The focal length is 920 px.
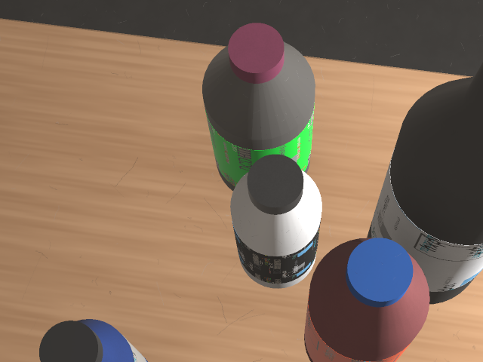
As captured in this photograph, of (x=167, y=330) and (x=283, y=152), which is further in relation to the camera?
(x=167, y=330)

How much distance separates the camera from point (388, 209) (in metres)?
0.501

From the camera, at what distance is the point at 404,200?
1.509 ft

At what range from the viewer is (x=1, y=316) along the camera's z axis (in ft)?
2.024

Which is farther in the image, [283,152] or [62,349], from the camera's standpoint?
[283,152]

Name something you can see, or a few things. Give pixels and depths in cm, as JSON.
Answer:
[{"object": "bottle", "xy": [364, 303], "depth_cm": 42.9}]

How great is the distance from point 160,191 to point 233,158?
9.1 cm

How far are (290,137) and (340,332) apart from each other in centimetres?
12.9

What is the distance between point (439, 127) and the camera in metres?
0.413

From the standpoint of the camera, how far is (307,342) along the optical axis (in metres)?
0.563

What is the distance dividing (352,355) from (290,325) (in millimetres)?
135

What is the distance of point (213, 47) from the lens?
0.676 metres

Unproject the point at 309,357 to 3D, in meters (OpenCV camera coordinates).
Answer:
(0.044, 0.113, 0.589)

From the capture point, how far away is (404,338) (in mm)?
462

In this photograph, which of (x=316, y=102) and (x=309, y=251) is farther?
(x=316, y=102)

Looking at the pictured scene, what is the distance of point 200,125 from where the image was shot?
0.656m

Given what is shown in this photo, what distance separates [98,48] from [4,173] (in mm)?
115

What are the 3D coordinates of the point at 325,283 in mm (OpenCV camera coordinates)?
(42, 52, 463)
